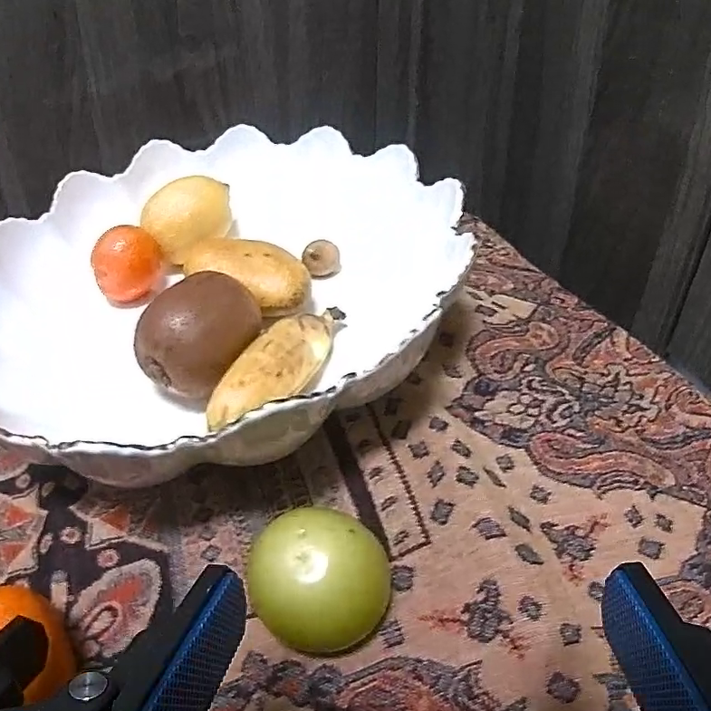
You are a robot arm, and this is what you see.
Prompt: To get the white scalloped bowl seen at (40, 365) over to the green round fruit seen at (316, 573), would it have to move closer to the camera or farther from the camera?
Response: closer

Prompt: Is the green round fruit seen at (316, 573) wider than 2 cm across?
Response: yes

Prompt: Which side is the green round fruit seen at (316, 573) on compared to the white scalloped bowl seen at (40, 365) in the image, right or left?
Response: right

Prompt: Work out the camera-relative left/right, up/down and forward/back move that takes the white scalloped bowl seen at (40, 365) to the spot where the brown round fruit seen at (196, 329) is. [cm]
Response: 11.0 cm to the right, 0.9 cm up, 2.8 cm back

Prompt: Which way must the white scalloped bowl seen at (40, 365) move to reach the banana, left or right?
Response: right

